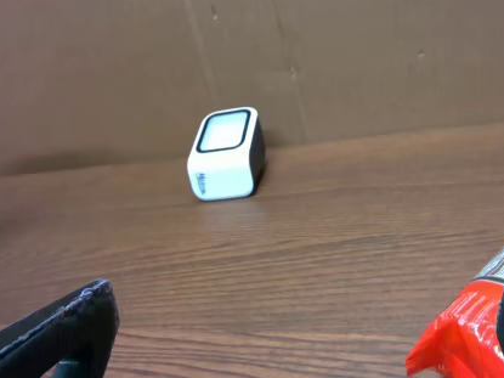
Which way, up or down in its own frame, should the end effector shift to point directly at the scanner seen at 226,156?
down

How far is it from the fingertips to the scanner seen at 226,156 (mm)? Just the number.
441

